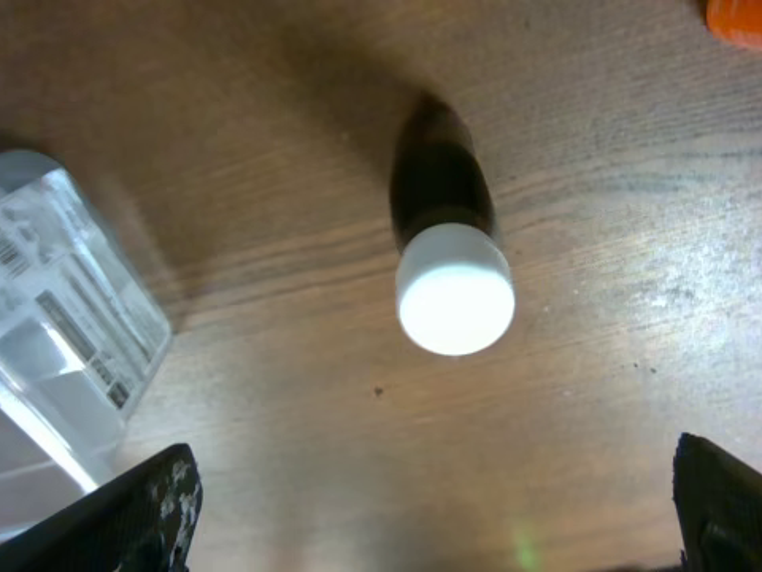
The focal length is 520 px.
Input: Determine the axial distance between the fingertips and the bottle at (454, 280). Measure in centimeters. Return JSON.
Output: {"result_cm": 4}
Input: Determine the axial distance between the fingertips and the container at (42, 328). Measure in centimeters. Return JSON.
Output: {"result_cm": 8}
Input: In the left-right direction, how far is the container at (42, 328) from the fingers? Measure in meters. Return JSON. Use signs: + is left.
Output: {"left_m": 0.13}
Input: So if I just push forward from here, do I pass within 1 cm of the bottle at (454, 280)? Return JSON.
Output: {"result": false}
